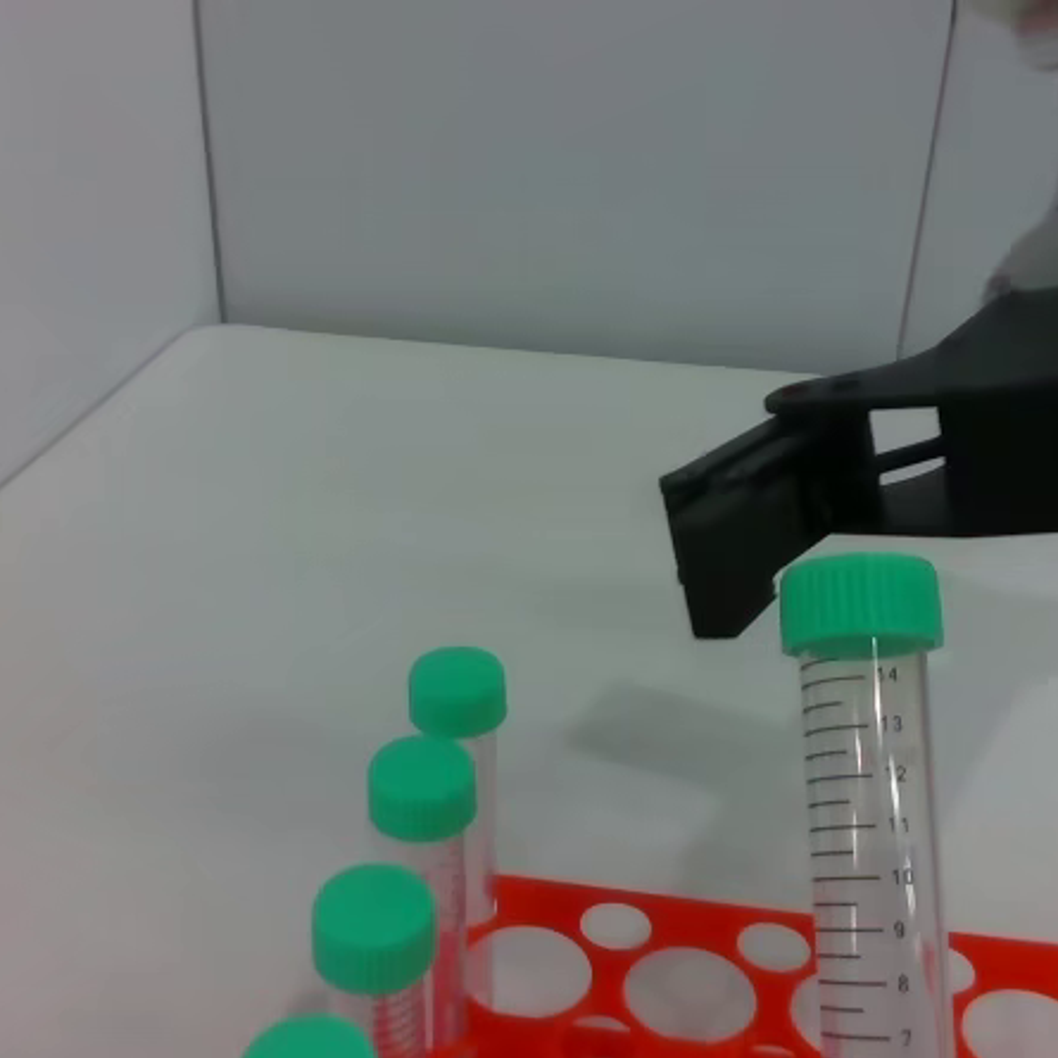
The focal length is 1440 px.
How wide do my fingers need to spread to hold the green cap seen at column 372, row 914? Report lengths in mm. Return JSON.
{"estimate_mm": 20}
